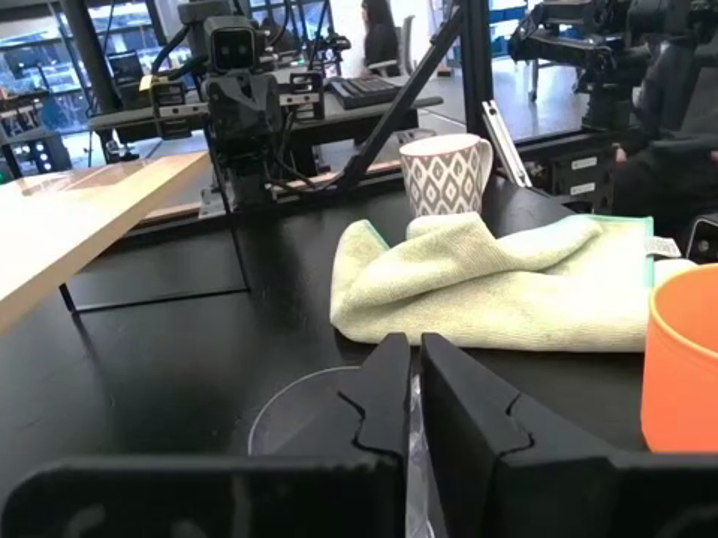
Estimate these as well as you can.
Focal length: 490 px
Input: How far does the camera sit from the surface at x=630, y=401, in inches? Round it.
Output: 11 in
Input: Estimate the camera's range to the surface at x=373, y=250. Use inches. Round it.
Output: 19 in
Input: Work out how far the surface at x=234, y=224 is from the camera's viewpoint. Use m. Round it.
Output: 0.64 m
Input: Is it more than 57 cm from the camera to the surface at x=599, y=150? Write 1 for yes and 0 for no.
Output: 1
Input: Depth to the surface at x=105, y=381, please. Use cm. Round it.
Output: 40 cm
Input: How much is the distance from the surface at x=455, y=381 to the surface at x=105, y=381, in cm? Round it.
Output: 39 cm
